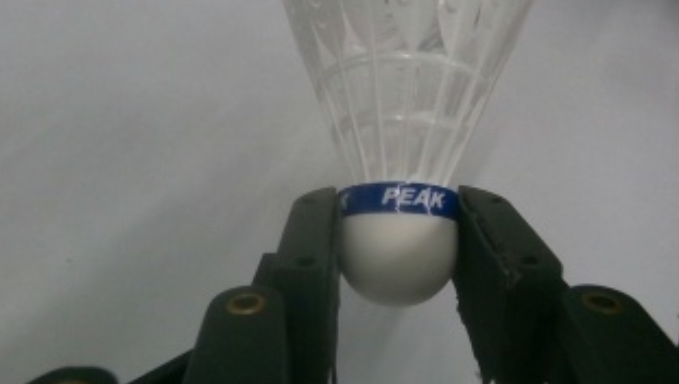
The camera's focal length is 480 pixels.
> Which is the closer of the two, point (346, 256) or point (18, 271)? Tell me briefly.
Point (346, 256).
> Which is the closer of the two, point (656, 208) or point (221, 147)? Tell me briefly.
Point (221, 147).
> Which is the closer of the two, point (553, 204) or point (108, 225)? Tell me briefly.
Point (108, 225).
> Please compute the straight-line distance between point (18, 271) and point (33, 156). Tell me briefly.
3.9 centimetres or so.
